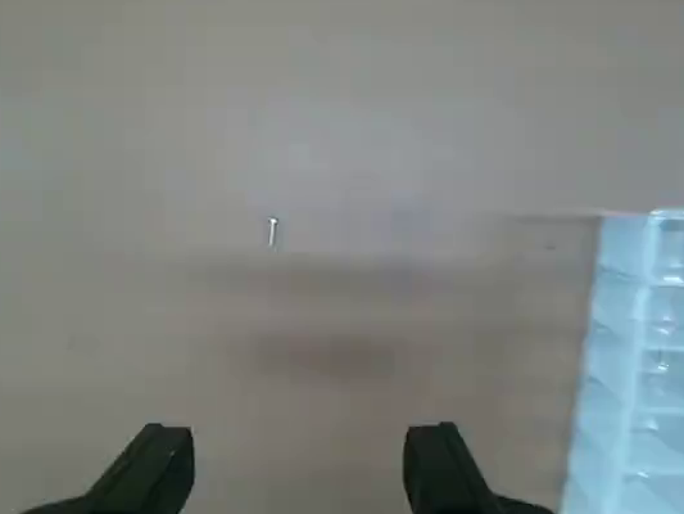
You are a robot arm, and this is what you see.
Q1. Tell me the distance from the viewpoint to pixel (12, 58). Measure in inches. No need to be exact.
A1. 19

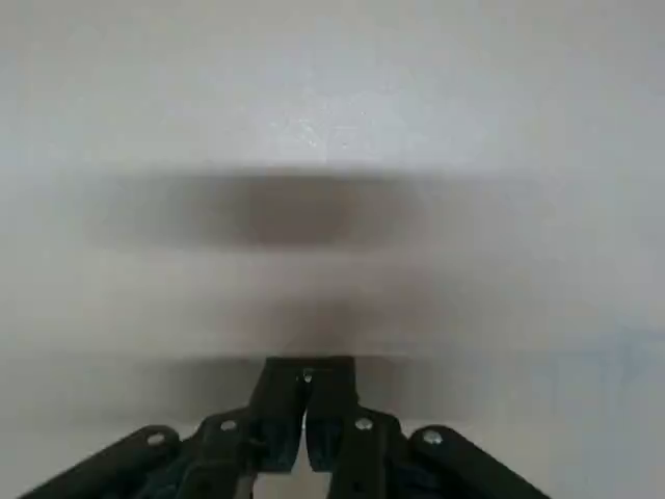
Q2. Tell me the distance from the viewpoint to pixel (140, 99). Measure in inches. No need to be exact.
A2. 6

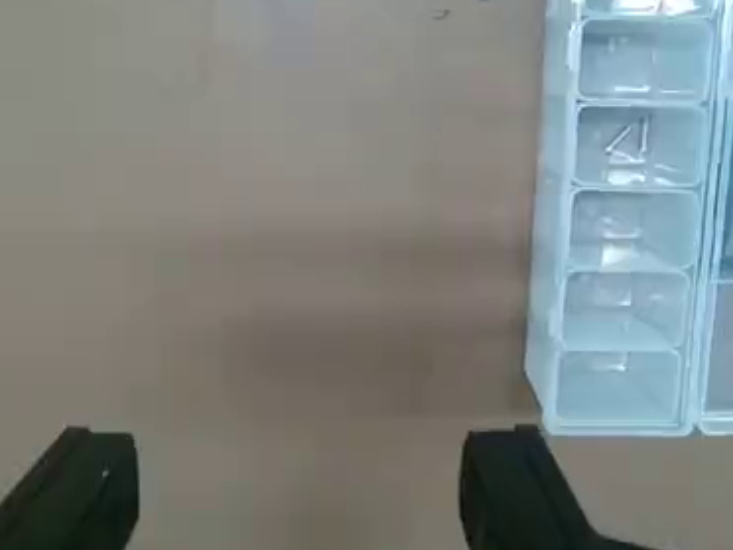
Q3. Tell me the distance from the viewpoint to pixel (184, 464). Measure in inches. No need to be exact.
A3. 26

